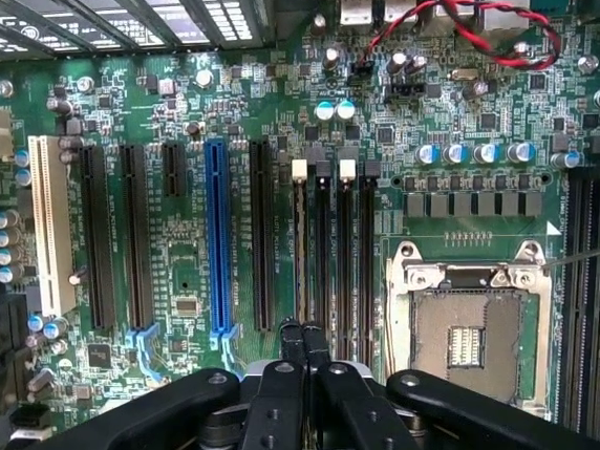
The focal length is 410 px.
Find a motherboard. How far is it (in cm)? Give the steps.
Location: (195, 198)
Endpoints: (3, 214), (567, 198)
Span in the image = sqrt((567 - 3)^2 + (214 - 198)^2) = 564 px
True span: about 26.6 cm
Depth = focal length * true span / span in the image = 410 * 26.6 / 564 = 19.3 cm
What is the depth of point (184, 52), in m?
0.19
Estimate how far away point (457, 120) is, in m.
0.19
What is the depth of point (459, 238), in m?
0.19
